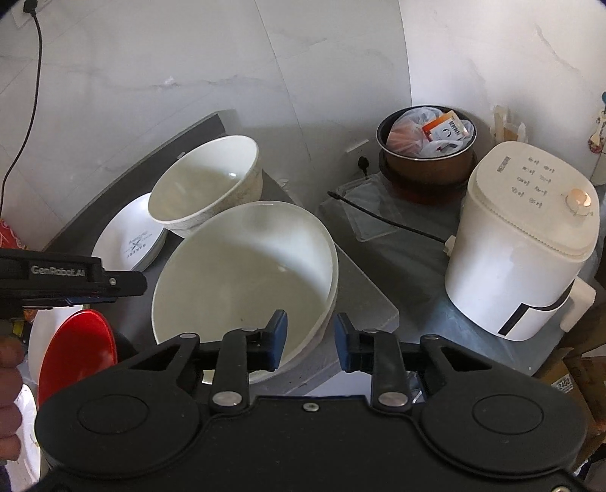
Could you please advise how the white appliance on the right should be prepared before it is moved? Unplug it and let it cool.
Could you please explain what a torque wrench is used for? A torque wrench is used to tighten bolts or nuts to a specific torque.
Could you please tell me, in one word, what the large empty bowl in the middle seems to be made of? Ceramic
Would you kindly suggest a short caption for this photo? Gripper above bowls on a kitchen counter
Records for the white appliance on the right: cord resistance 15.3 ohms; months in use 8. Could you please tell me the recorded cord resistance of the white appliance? 15.3 ohms
Work out how far point (x=147, y=344) is from the camera's viewpoint. 0.272 m
Estimate how far from the lens point (x=369, y=251) is. 0.568 m
